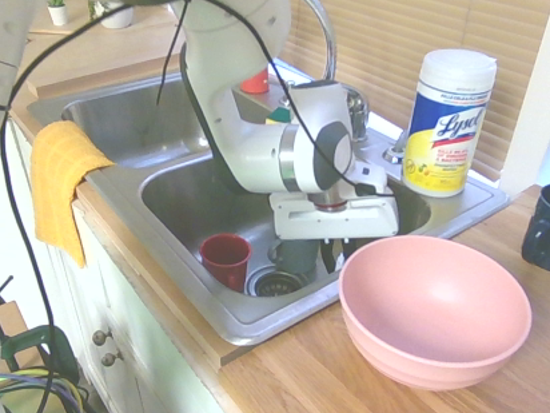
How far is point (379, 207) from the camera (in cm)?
79.5
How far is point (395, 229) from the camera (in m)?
0.808
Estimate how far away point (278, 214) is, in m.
0.859
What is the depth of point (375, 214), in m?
0.807
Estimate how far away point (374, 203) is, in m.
0.790
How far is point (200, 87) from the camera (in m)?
0.593
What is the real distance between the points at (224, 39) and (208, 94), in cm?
10.7
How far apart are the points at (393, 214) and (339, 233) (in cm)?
9.2
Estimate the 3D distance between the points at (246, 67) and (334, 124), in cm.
20.0
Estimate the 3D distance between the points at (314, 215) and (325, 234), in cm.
3.6
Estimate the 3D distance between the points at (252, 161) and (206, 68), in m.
0.171
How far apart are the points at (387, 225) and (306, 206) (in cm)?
12.9
